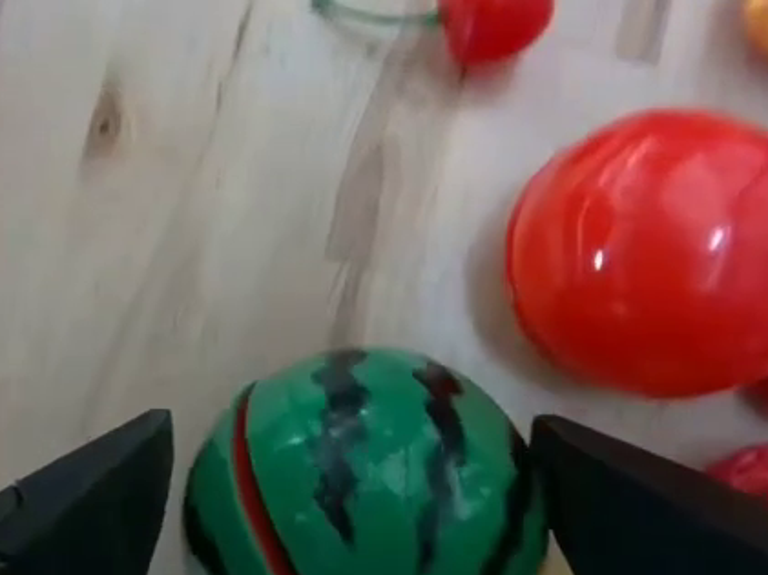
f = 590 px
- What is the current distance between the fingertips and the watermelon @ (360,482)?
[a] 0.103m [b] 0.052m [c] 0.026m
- c
